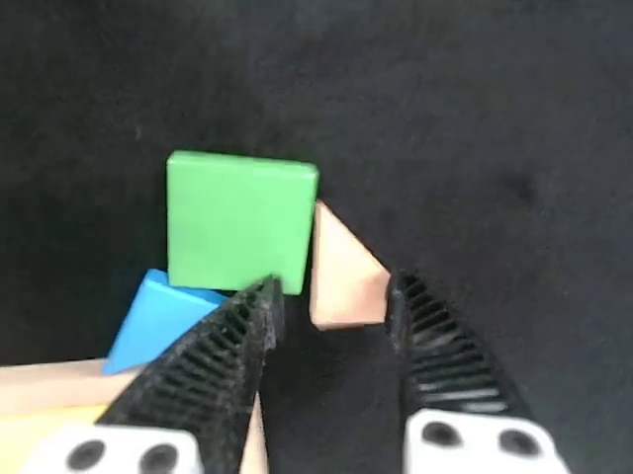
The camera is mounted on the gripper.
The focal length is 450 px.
- Compute the depth of point (81, 382) in camera coordinates. Use centimeters. Roughly is fine. Spell it out.
- fourteen centimetres
- Give me the range from the camera to point (479, 240). Use centimeters. Roughly is fine. Spell it out.
- fifteen centimetres
- depth of point (610, 29)
Use centimeters. Roughly is fine. Spell it out.
- thirteen centimetres
- How far is point (213, 53) from point (479, 240), in centimeters? Roughly is fine. Spell it out.
- ten centimetres
- For this image, is point (614, 373) less than 10 centimetres away from the camera? True or false?
- false
- Depth estimate for point (312, 426), please. Use centimeters. Roughly is fine. Spell it out.
- seventeen centimetres
- Now determine: point (531, 269) or point (213, 53), which is farther from the camera?
- point (531, 269)
